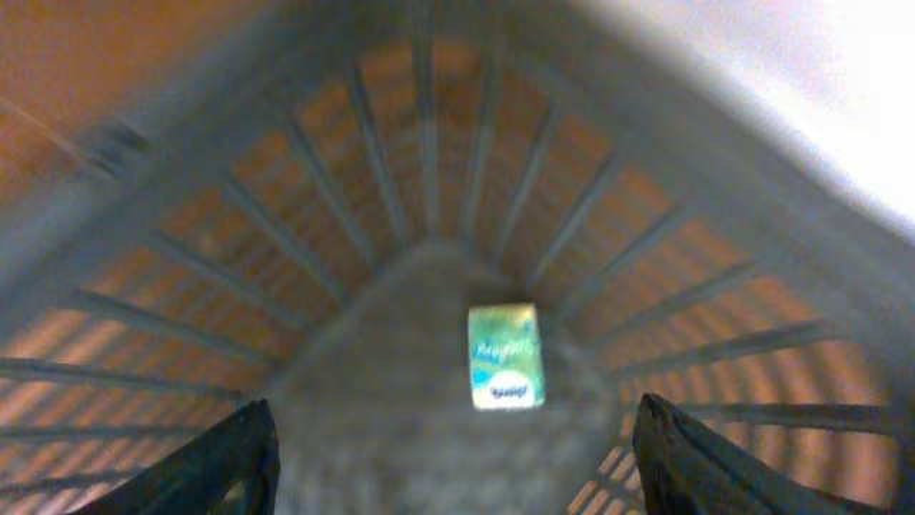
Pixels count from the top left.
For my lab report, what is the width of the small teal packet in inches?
Roughly 2.2 in.
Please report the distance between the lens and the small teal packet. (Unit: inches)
About 14.1 in.
